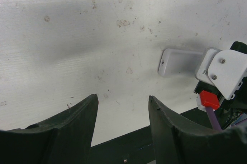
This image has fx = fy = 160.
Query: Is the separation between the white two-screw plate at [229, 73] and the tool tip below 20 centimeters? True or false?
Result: true
